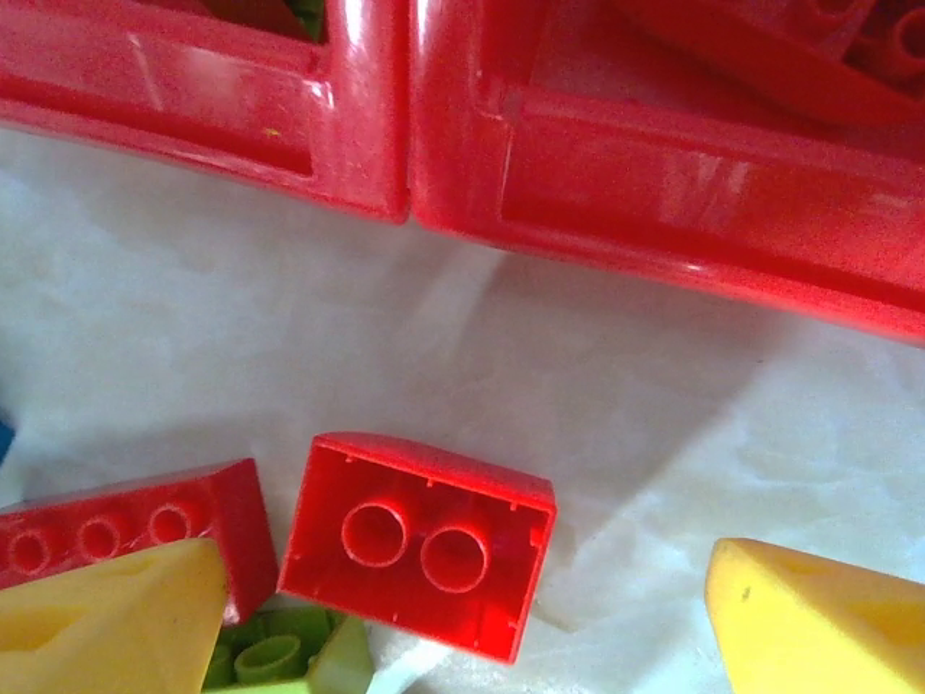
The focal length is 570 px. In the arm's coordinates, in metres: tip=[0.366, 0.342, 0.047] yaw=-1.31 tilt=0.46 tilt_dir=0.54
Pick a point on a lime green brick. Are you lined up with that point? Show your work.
Lime green brick: pixel (282, 658)
Going straight down, the gripper lands at: (476, 537)
Offset right in the image ≈ -0.040 m
Offset up in the image ≈ -0.027 m
Image right, in the arm's axes = (cos(yaw), sin(yaw)) = (cos(-1.31), sin(-1.31)) = (0.258, -0.966)
Image up, in the arm's axes = (-sin(yaw), cos(yaw)) = (0.966, 0.258)
Move = offset right × image right + offset up × image up = -0.040 × (0.258, -0.966) + (-0.027) × (0.966, 0.258) = (-0.036, 0.032) m
New position = tip + move = (0.366, 0.342) + (-0.036, 0.032) = (0.330, 0.374) m
Length of the move = √((-0.036)² + 0.032²) = 0.048 m
Lined up (within 0.02 m)? 0.048 ≥ 0.02, so no
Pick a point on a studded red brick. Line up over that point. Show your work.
Studded red brick: pixel (138, 528)
Going straight down, the gripper lands at: (476, 537)
Offset right in the image ≈ -0.071 m
Offset up in the image ≈ -0.001 m
Image right, in the arm's axes = (cos(yaw), sin(yaw)) = (cos(-1.31), sin(-1.31)) = (0.258, -0.966)
Image up, in the arm's axes = (-sin(yaw), cos(yaw)) = (0.966, 0.258)
Move = offset right × image right + offset up × image up = -0.071 × (0.258, -0.966) + (-0.001) × (0.966, 0.258) = (-0.019, 0.068) m
New position = tip + move = (0.366, 0.342) + (-0.019, 0.068) = (0.347, 0.410) m
Length of the move = √((-0.019)² + 0.068²) = 0.071 m
Lined up already (within 0.02 m)? 0.071 ≥ 0.02, so no
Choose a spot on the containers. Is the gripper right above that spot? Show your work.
Containers: pixel (636, 174)
Going straight down, the gripper lands at: (476, 537)
Offset right in the image ≈ 0.026 m
Offset up in the image ≈ 0.061 m
Image right, in the arm's axes = (cos(yaw), sin(yaw)) = (cos(-1.31), sin(-1.31)) = (0.258, -0.966)
Image up, in the arm's axes = (-sin(yaw), cos(yaw)) = (0.966, 0.258)
Move = offset right × image right + offset up × image up = 0.026 × (0.258, -0.966) + 0.061 × (0.966, 0.258) = (0.066, -0.009) m
New position = tip + move = (0.366, 0.342) + (0.066, -0.009) = (0.432, 0.333) m
Length of the move = √(0.066² + (-0.009)²) = 0.067 m
Lined up (within 0.02 m)? 0.067 ≥ 0.02, so no
